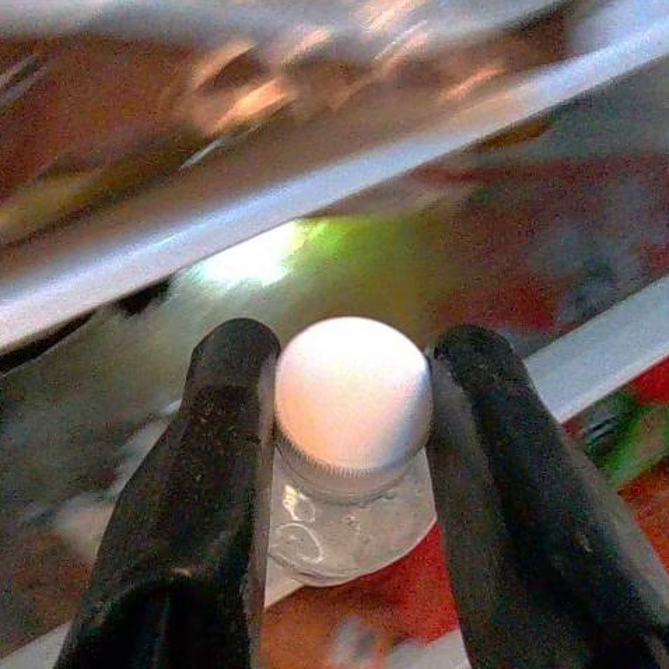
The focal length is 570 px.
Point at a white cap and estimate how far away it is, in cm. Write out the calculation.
Pixel: (351, 375)
Edges: (353, 318), (353, 497)
Size in pixels = 497 - 318 = 179 px
Actual size ≈ 3.0 cm
Distance = focal length × actual size / size in pixels = 570 × 3.0 / 179 = 9.6 cm
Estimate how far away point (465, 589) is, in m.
0.074
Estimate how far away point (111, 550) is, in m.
0.060
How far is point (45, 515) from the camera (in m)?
0.190
